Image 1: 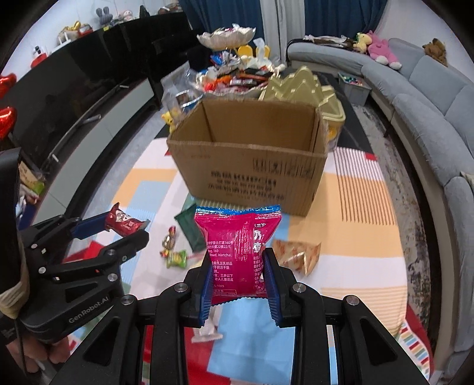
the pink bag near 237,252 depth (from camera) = 0.102 m
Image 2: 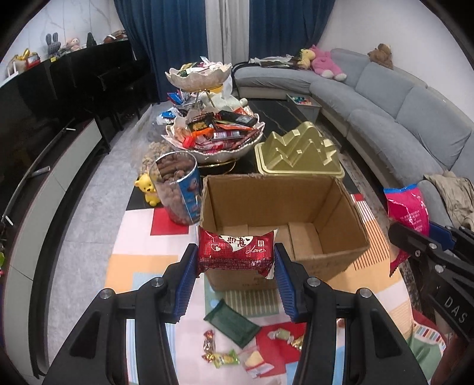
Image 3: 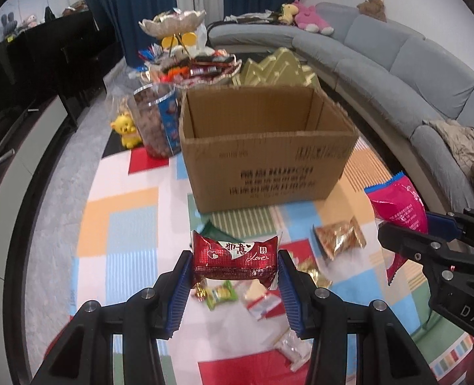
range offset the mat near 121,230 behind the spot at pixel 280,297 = 0.070 m
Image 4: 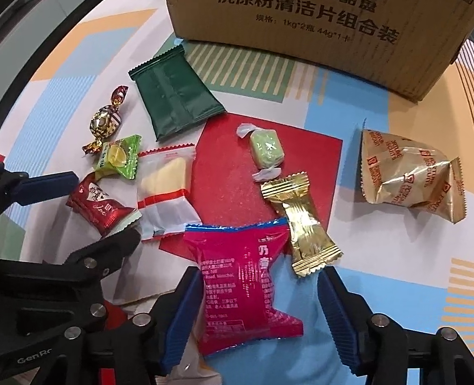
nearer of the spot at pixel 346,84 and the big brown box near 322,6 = the big brown box near 322,6
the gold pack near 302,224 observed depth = 0.136 m
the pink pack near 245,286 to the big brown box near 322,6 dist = 0.177 m
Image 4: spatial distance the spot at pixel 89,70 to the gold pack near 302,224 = 0.273 m
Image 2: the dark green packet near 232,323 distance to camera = 0.266 m
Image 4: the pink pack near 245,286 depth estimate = 0.109 m
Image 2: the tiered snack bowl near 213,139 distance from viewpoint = 0.431 m
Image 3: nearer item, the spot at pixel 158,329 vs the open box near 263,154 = the spot at pixel 158,329
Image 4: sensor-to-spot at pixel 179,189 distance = 0.147 m
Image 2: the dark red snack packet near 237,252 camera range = 0.105 m
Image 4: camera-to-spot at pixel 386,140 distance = 0.137 m
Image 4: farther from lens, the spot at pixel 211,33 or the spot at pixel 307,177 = the spot at pixel 211,33
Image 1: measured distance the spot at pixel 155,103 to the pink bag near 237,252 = 1.942 m
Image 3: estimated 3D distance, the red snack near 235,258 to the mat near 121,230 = 0.299 m
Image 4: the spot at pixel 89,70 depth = 0.223 m
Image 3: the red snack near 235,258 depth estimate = 0.104 m
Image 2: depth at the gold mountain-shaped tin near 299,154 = 0.348 m
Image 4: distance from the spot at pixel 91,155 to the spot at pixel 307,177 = 0.168 m
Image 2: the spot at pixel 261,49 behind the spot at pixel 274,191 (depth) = 1.487 m
